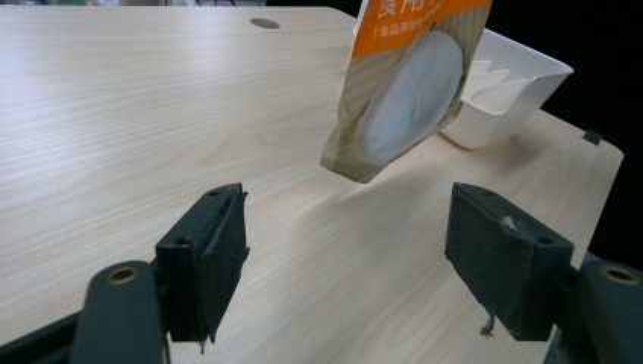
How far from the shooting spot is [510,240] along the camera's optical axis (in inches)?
2.84

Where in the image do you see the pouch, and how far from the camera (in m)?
[407, 91], 0.188 m

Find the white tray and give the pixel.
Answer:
(523,81)

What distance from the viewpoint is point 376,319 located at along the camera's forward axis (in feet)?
0.614

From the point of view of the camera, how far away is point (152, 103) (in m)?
0.293

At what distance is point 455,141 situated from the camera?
1.181 ft

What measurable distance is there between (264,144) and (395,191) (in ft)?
0.390

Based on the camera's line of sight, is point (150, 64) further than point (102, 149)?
Yes

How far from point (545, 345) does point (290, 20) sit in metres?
0.577

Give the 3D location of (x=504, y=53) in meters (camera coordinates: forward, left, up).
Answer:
(0.409, -0.228, 0.161)

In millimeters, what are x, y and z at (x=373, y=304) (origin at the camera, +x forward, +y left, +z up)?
(194, -31, -72)

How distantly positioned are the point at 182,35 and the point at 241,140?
0.768ft

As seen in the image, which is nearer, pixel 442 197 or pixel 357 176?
pixel 357 176

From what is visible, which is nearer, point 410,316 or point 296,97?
point 410,316

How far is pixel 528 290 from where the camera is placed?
68 mm

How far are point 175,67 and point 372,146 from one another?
26.3 cm

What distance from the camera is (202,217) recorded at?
0.077m

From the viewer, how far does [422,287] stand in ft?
0.691

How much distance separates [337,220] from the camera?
0.238m
